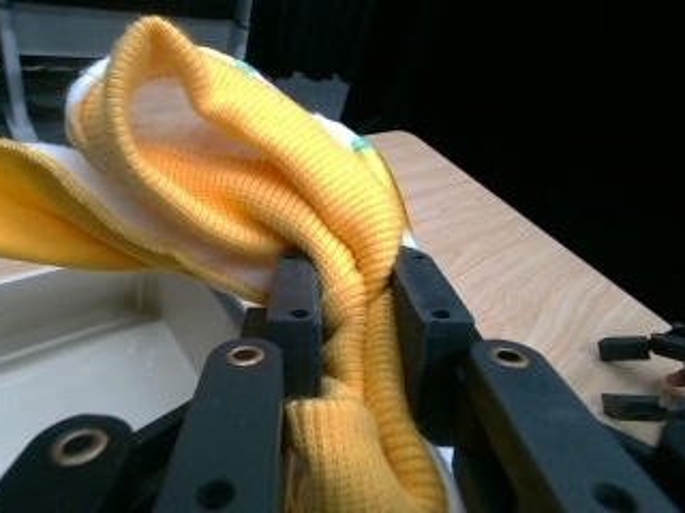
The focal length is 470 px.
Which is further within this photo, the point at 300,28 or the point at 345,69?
the point at 345,69

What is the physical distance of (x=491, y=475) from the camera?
7.0 cm

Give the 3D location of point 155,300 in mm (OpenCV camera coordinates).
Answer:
(-136, 32, 327)

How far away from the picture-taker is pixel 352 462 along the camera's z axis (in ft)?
0.233

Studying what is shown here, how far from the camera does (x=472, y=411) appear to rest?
0.244 ft

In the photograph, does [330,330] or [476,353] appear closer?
[476,353]

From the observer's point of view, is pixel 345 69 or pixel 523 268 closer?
pixel 523 268

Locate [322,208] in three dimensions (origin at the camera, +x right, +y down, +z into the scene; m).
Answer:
(-0.004, -0.010, 0.098)

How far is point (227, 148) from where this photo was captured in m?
0.104

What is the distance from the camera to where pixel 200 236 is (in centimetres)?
10.4

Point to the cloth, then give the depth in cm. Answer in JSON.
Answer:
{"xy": [172, 137], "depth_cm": 10.2}

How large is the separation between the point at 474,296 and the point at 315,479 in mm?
430

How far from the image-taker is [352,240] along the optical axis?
9.9 centimetres

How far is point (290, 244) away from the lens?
107 millimetres

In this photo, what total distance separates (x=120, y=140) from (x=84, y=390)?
246 mm

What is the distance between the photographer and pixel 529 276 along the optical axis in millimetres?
536

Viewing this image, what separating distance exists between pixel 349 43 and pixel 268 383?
2866 mm

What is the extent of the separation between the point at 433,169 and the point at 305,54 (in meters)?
2.097
